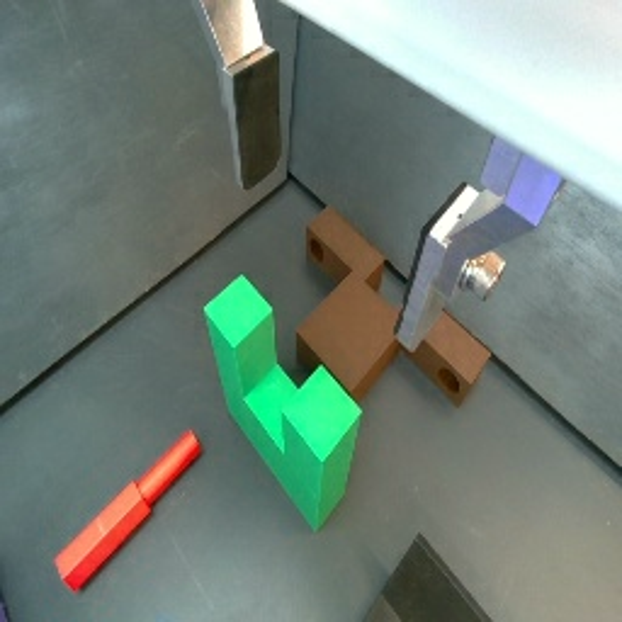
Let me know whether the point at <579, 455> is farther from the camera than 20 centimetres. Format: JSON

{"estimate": true}

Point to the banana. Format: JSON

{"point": null}

